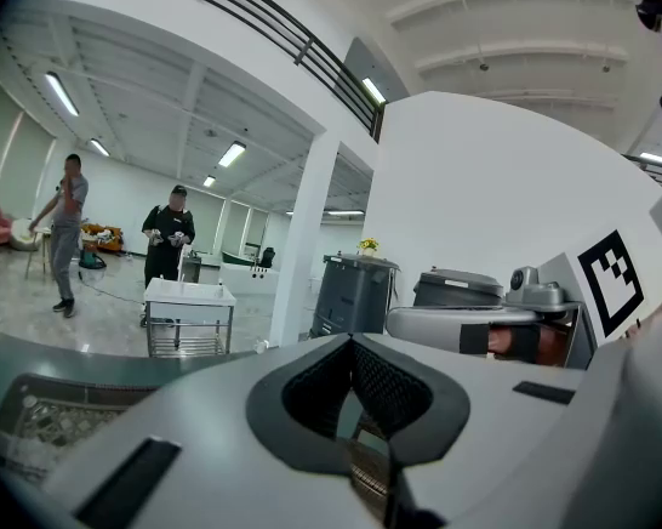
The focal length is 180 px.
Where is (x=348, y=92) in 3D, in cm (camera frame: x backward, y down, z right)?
(-182.8, -228.7, 18.9)

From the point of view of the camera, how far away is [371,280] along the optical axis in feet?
4.208

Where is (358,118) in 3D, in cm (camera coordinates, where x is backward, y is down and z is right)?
(-210.5, -207.6, 35.5)

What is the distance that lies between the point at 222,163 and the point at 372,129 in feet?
8.412

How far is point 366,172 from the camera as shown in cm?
233.6

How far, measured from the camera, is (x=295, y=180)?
3.713 meters

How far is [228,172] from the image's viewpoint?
12.518ft

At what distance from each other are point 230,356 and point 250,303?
2462mm

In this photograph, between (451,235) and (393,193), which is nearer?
(451,235)

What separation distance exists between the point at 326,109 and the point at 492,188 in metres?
1.886

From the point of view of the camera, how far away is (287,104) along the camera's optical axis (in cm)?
129.9

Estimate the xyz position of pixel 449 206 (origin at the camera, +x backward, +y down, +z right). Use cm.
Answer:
(-158.7, -57.8, 121.0)

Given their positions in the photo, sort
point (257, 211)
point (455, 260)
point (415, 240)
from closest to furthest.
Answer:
1. point (455, 260)
2. point (415, 240)
3. point (257, 211)

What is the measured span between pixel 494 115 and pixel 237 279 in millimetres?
5096

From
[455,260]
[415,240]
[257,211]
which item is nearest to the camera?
[455,260]

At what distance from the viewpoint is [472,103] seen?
1.359 meters

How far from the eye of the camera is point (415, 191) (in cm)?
184.8

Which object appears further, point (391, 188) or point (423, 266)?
point (391, 188)

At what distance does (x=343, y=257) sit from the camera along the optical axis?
4.494 ft

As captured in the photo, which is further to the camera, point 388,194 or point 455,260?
point 388,194

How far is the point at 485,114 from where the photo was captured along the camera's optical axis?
4.162 ft

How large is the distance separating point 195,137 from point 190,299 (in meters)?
3.001

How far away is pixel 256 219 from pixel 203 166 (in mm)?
2346
